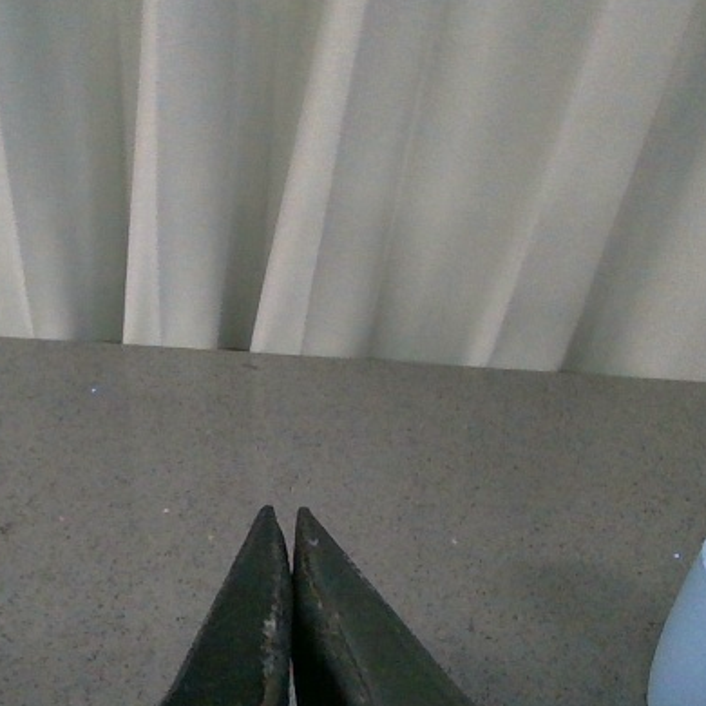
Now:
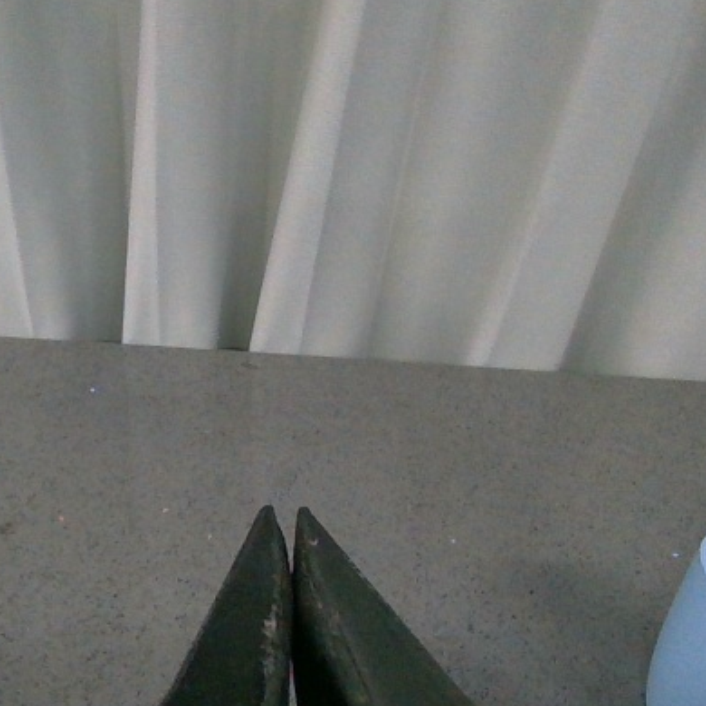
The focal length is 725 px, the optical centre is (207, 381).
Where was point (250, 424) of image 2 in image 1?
[251, 424]
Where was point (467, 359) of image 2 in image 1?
[469, 360]
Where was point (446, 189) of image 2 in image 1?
[447, 189]
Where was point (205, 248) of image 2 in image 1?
[206, 249]
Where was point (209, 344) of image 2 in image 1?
[209, 345]
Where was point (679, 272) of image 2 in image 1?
[680, 273]
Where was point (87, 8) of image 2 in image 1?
[88, 7]
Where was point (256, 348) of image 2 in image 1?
[257, 348]
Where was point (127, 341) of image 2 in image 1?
[128, 341]
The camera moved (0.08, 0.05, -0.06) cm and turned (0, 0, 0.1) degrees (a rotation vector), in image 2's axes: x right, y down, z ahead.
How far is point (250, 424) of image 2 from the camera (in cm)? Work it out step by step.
Same point in image 1: (251, 424)
Lens distortion: small
Corrected for the turn = (251, 424) rotated by (0, 0, -0.1) degrees = (251, 424)
Shift in x = 251 - 250 = 1 px, too small to triangulate
Depth ≈ 57.7 cm
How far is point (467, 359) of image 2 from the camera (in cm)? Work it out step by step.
Same point in image 1: (469, 360)
Lens distortion: small
Corrected for the turn = (469, 360) rotated by (0, 0, -0.1) degrees = (469, 360)
Shift in x = 469 - 467 = 2 px, too small to triangulate
Depth ≈ 66.9 cm
